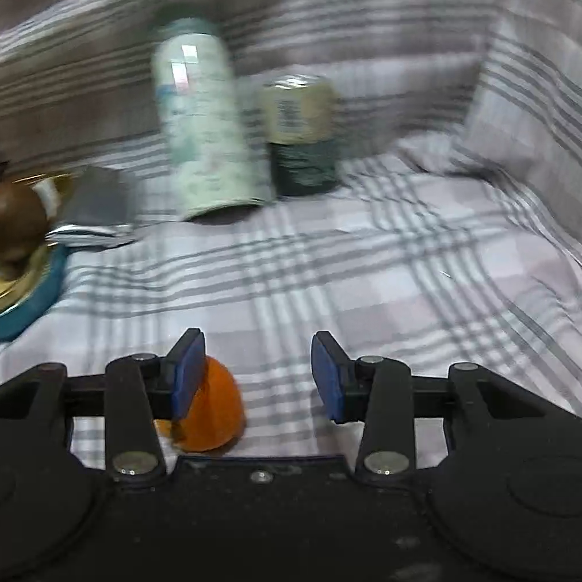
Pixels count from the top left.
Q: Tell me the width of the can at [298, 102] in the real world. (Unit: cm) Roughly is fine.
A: Approximately 5 cm.
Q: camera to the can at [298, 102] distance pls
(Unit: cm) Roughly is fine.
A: Approximately 31 cm.
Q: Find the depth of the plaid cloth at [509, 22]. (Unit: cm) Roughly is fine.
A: Approximately 27 cm.
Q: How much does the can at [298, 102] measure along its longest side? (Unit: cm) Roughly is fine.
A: Approximately 10 cm.
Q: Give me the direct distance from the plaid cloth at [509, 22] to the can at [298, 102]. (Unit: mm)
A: Approximately 185 mm.
